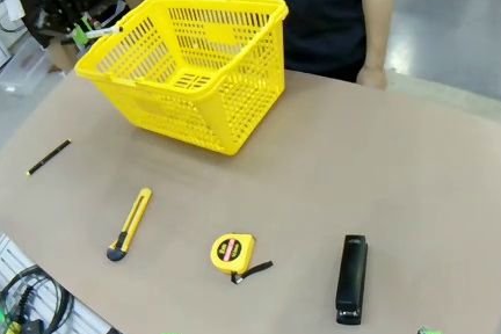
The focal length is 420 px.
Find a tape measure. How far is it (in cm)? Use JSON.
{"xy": [232, 249], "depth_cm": 61.5}
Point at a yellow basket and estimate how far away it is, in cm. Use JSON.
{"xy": [194, 69], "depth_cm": 89.0}
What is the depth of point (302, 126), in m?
0.74
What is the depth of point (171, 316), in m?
0.60
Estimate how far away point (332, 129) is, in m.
0.73
